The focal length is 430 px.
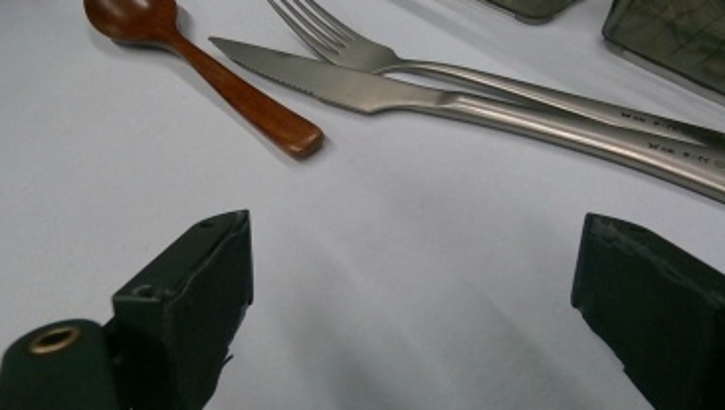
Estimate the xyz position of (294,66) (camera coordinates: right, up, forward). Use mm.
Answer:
(-30, 62, 192)

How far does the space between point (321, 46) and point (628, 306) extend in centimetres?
17.1

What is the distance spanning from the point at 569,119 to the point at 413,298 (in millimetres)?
88

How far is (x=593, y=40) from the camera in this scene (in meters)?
0.19

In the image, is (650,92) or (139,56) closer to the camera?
(650,92)

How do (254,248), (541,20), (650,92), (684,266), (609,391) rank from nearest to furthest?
1. (684,266)
2. (609,391)
3. (254,248)
4. (650,92)
5. (541,20)

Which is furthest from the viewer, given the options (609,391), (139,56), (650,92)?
(139,56)

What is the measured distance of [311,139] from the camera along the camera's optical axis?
16.2cm

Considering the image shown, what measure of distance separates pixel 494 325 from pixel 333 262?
0.167 ft

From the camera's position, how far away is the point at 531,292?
0.12 m

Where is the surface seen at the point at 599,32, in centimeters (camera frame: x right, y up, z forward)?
(10.7, 7.8, 19.0)

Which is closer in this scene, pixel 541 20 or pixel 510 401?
pixel 510 401

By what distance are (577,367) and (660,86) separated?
12.2cm

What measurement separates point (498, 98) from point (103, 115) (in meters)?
0.17

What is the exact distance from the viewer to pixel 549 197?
14.1 centimetres

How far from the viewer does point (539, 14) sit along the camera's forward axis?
0.20 metres

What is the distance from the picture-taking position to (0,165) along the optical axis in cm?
18.2

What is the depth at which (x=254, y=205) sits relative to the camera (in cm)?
15.3

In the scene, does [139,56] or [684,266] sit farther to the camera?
[139,56]

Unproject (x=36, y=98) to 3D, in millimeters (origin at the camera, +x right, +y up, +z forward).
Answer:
(-157, 52, 209)

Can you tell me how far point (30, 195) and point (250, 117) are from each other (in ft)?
0.30

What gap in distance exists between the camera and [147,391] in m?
0.06

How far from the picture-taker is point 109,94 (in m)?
0.20
